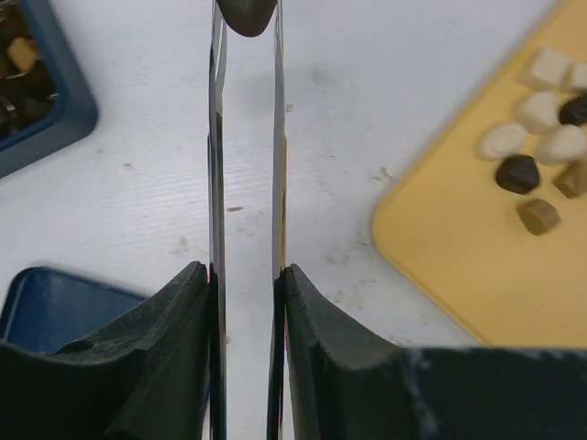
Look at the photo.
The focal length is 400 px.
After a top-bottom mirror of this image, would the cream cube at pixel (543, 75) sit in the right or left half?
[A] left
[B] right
B
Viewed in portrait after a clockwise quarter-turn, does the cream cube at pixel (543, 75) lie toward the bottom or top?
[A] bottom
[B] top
A
